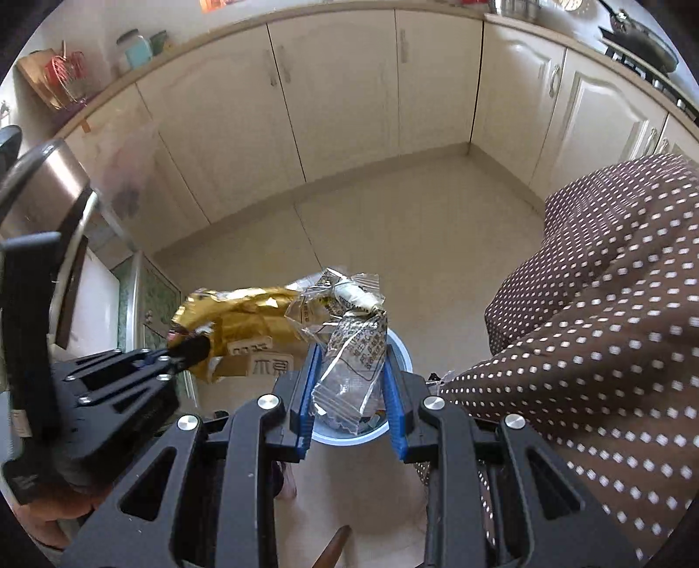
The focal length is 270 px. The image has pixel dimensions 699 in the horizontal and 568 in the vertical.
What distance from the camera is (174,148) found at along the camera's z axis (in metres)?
0.680

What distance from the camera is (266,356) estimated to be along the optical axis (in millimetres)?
173

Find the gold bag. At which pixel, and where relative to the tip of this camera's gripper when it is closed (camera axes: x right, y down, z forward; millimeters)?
(245, 323), offset (-67, -12, 34)

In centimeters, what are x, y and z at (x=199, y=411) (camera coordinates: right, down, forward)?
(-38.4, 32.5, 56.5)

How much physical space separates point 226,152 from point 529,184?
1.220 metres

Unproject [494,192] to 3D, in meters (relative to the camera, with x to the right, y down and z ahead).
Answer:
(0.663, -0.422, 1.038)

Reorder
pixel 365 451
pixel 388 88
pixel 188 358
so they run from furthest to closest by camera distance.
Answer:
pixel 388 88 > pixel 365 451 > pixel 188 358

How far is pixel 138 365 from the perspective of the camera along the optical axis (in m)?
0.118

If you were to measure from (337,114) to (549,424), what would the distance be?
3.344 feet

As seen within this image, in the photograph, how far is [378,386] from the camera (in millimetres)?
98

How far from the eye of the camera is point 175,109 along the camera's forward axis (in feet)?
1.888

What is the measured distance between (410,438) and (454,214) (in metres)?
1.051

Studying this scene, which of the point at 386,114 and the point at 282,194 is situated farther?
the point at 282,194

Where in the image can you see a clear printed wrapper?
(354, 363)

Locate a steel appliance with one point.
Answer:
[39,188]

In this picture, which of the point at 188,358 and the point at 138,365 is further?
the point at 188,358

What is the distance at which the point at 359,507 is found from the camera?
1.667 ft

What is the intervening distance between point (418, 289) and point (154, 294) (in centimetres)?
78.3

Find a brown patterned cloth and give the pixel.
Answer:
(612,306)

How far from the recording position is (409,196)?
1.053 m

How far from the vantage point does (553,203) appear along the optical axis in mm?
334
